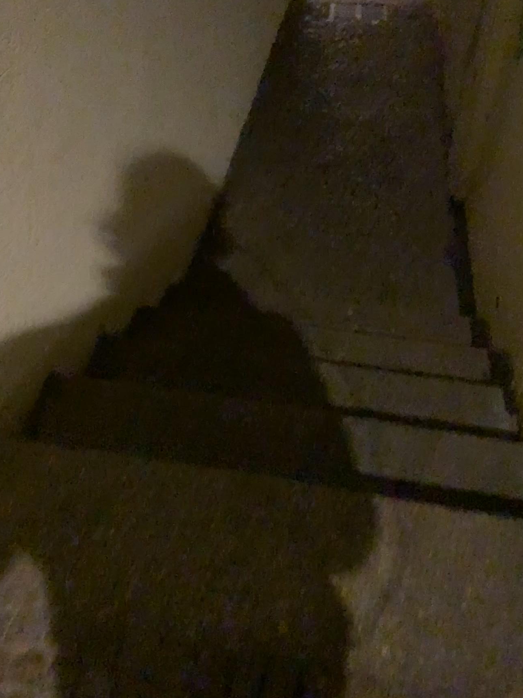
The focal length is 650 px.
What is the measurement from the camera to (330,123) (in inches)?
167

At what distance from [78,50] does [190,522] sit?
1293mm

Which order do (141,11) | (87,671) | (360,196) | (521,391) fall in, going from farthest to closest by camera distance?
(360,196)
(141,11)
(521,391)
(87,671)

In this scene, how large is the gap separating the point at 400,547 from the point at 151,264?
1687 millimetres

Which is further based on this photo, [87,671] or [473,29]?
[473,29]

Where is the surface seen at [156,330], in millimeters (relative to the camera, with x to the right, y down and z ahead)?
(-367, -64, 2273)

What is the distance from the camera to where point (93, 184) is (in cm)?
196

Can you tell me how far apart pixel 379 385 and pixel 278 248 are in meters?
1.37

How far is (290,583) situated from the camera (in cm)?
122

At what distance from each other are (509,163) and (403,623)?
6.27 ft

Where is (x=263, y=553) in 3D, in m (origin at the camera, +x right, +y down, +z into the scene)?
(0.00, 0.39, 1.27)

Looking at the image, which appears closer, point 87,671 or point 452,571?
point 87,671

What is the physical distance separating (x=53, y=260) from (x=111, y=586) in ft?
2.95

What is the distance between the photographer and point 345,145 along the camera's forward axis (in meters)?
4.02

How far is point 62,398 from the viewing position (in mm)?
1754

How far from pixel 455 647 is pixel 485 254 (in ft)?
6.18

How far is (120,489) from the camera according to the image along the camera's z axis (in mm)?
1369

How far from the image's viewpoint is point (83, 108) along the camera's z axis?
1823mm

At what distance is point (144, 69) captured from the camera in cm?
228

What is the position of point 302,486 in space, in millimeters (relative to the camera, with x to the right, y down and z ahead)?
(92, 302, 1437)

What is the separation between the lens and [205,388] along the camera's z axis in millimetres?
1995

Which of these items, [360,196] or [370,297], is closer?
[370,297]

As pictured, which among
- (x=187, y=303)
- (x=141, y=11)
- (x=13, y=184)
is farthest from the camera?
(x=187, y=303)
